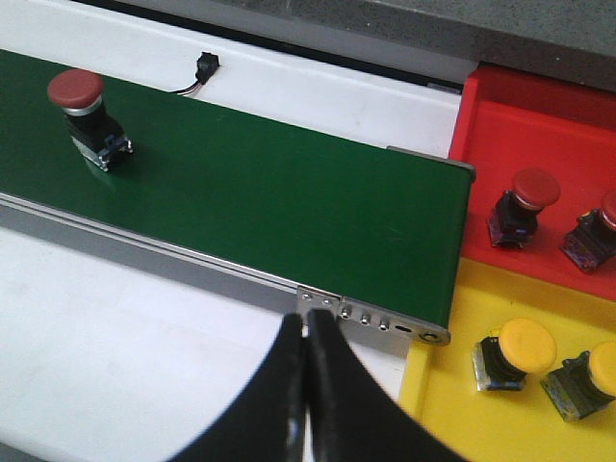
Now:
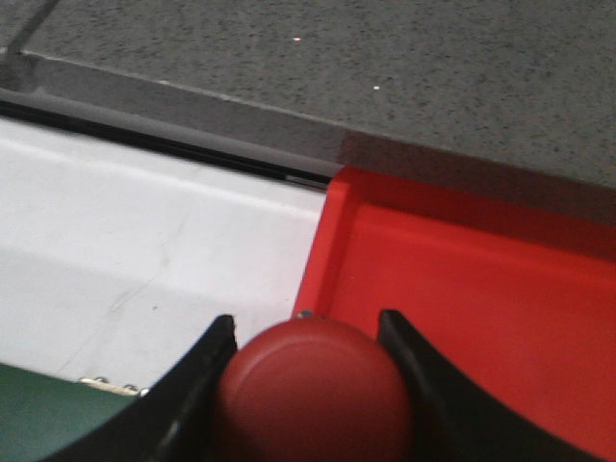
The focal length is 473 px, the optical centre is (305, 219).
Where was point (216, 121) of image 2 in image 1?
[402, 30]
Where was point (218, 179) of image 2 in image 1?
[384, 82]
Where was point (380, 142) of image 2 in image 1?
[511, 38]
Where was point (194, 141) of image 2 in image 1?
[370, 56]
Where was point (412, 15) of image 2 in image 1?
out of view
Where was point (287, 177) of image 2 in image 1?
[428, 84]
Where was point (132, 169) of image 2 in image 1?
[327, 74]
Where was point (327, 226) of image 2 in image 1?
[468, 99]
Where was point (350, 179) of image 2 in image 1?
[480, 76]
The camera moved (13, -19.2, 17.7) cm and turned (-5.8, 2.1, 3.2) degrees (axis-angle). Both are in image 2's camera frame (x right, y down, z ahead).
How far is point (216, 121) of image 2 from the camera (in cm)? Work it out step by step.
Same point in image 1: (402, 30)
Lens distortion: small
Corrected for the turn = (402, 30) rotated by (5.8, -2.1, -3.2) degrees = (376, -32)
Shift in x = 376 − 216 = 160 px
Pixels from centre = 376 − 305 = 71 px
Depth = (focal length × move right − pixels from centre × move ahead) / shift = (473 × 13 − 71 × 17.7) / 160 = (6149 − 1256.7) / 160 = 4892.3 / 160 = 30.6 cm
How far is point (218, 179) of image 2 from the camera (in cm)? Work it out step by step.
Same point in image 1: (384, 82)
Lens distortion: small
Corrected for the turn = (384, 82) rotated by (5.8, -2.1, -3.2) degrees = (359, 25)
Shift in y = 25 − 179 = -154 px
Pixels from centre = 25 − 219 = -194 px
Depth = (focal length × move down − pixels from centre × move ahead) / shift = (473 × (-19.2) − (-194) × 17.7) / (-154) = (-9081.6 − (-3433.8)) / (-154) = -5647.8 / (-154) = 36.7 cm
